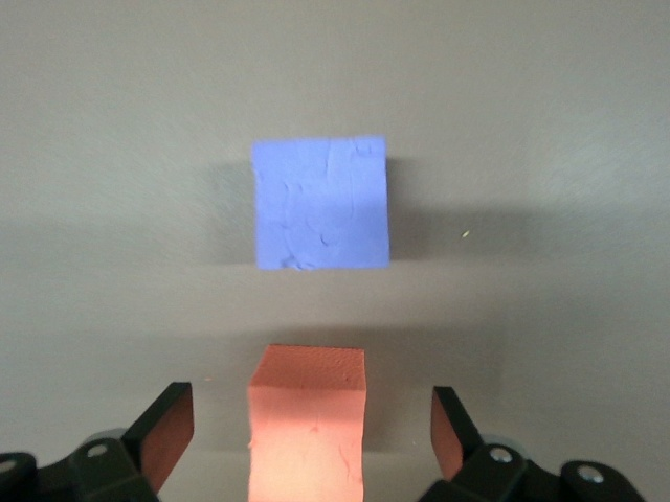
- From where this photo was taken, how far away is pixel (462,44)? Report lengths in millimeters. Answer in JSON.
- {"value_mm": 227}
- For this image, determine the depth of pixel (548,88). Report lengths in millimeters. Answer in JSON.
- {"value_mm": 229}
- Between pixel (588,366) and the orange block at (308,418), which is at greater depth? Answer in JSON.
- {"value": "pixel (588,366)"}
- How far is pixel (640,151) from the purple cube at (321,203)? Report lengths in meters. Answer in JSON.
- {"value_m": 0.191}
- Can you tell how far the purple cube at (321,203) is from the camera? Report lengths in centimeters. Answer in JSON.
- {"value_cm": 18.2}
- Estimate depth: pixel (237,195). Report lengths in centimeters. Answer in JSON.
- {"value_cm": 24.0}
